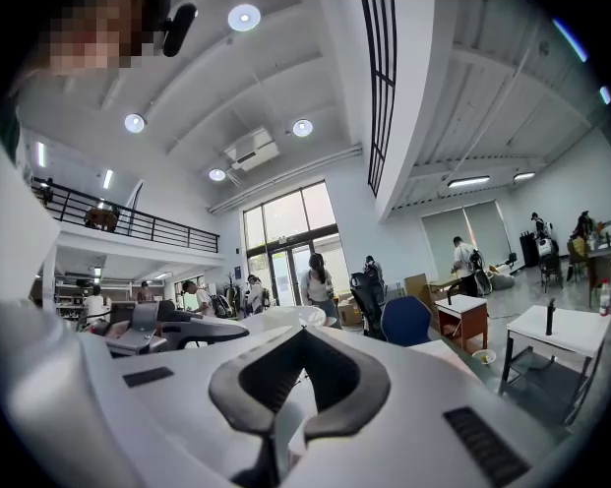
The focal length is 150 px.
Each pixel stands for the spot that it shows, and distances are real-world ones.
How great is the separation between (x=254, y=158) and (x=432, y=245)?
5640 millimetres

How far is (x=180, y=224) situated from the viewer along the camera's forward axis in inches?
158.03

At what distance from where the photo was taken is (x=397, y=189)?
7.208 feet

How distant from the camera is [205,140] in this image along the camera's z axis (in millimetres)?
3642

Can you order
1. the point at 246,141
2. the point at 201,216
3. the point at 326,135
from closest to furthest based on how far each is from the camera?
the point at 246,141 → the point at 326,135 → the point at 201,216

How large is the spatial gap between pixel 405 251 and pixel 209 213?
6.79 metres

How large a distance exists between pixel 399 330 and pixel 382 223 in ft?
10.78

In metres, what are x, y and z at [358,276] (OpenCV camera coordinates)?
(0.552, 0.340, 1.465)

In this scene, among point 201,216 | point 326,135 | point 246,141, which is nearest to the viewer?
point 246,141

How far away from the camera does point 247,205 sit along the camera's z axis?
17.431 ft

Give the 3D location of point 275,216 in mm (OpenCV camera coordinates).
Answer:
(-1047, -963, 5193)

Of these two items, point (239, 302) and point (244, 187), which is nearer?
point (239, 302)

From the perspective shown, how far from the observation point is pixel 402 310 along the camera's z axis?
1.07m

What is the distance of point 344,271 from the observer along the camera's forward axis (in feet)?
13.56

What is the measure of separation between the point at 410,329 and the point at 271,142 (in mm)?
4910

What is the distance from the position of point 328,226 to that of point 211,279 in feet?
16.09

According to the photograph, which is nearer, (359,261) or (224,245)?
(359,261)

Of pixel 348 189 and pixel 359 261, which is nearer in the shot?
pixel 359 261

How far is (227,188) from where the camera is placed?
548.7cm

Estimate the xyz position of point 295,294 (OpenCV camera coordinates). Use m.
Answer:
(-0.312, 1.594, 4.500)

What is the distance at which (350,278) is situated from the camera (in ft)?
5.03

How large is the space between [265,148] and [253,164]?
0.74 m

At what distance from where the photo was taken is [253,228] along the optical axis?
5384 millimetres
